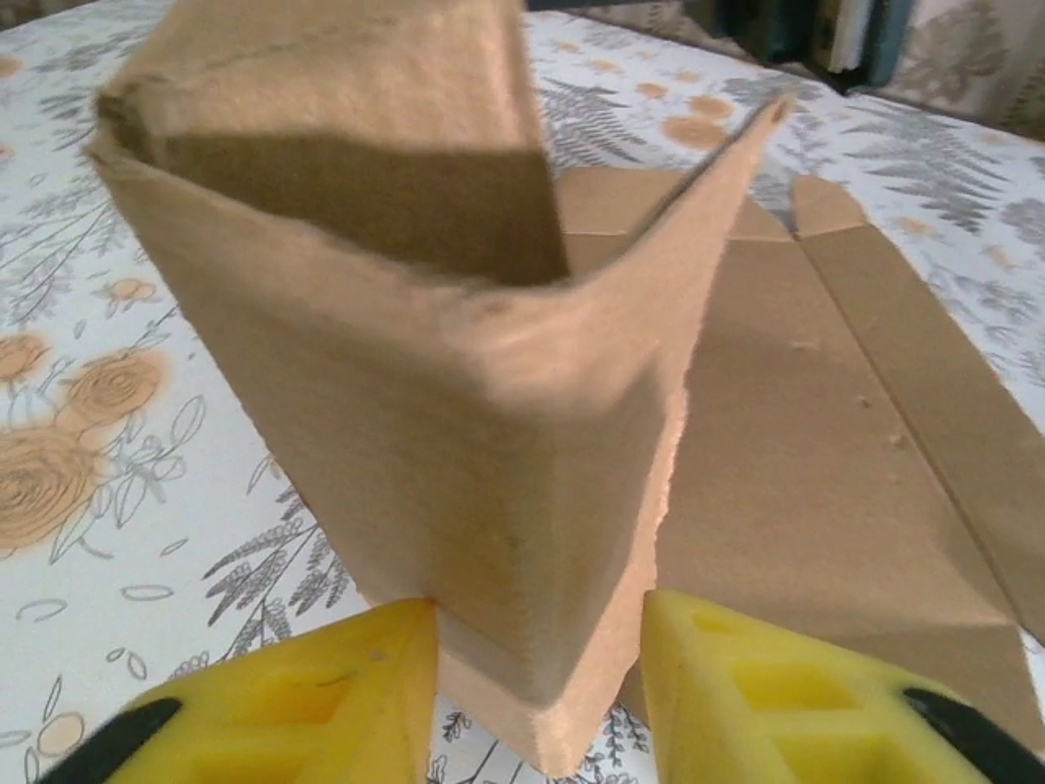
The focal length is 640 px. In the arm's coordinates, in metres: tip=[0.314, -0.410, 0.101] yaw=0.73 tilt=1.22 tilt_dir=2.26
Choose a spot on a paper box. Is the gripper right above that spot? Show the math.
Paper box: at (410, 312)
Where the gripper would land: (536, 644)
Gap right in the picture ≈ -0.016 m
Gap up in the picture ≈ 0.000 m
Picture right, in the arm's axes = (cos(yaw), sin(yaw)) = (cos(0.73), sin(0.73)) = (0.745, 0.667)
Picture up, in the arm's axes = (-sin(yaw), cos(yaw)) = (-0.667, 0.745)
Move = gap right × picture right + gap up × picture up = -0.016 × (0.745, 0.667) + 0.000 × (-0.667, 0.745) = (-0.012, -0.011) m
New position = tip + move = (0.314, -0.410) + (-0.012, -0.011) = (0.302, -0.421) m
Length of the move = √((-0.012)² + (-0.011)²) = 0.016 m
Lined up (within 0.02 m)? 0.016 < 0.02, so yes
